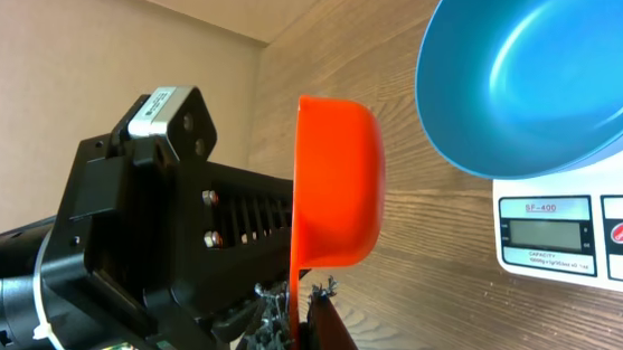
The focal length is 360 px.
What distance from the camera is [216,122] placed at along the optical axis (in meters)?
0.896

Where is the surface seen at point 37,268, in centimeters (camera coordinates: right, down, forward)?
(-9.7, 3.3, 12.7)

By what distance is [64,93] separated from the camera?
2.377 feet

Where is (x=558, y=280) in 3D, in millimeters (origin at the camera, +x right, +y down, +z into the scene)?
(182, 78, 267)

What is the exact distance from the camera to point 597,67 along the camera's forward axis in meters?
0.239

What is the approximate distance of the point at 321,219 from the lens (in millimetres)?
90

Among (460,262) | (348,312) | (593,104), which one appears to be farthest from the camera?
(348,312)

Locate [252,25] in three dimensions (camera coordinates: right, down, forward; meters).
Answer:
(-0.133, -0.336, 0.812)

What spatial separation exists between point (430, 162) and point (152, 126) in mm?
320

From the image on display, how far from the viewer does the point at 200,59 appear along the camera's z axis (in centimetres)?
86.5

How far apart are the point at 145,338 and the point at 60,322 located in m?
0.030

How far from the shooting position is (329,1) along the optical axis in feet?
2.152

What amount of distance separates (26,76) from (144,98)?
70.6 cm

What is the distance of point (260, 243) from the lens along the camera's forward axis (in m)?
0.134

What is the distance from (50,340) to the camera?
0.126 meters

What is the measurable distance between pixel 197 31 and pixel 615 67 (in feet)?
2.686

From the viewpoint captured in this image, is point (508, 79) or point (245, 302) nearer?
point (245, 302)

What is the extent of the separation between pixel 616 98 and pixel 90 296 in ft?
0.977

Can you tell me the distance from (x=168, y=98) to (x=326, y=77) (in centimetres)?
48.4

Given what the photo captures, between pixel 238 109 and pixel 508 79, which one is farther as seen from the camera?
pixel 238 109

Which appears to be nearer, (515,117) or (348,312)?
(515,117)

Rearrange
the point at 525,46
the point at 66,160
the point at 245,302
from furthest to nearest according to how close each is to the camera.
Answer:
the point at 66,160, the point at 525,46, the point at 245,302

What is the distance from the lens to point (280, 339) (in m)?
0.065
